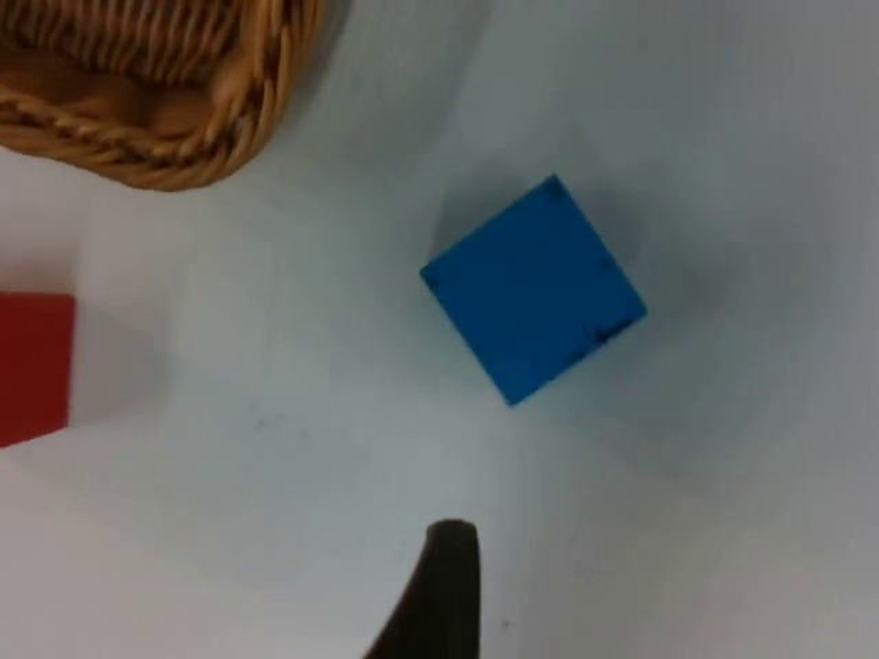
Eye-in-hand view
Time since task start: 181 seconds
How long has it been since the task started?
It has been 181 seconds since the task started.
The blue cube seen at <534, 288> — how wide is it in reality? Answer in a sentence.
That'd be about 2.0 inches.
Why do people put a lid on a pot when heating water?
A lid keeps the heat in, so the water boils faster.
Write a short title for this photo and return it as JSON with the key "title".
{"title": "Colored Blocks and a Basket on a White Surface"}
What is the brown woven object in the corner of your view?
It is a wicker basket.
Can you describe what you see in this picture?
A blue block sits on a white surface, with a red block and part of a woven basket at the left and a dark gripper finger at the bottom.
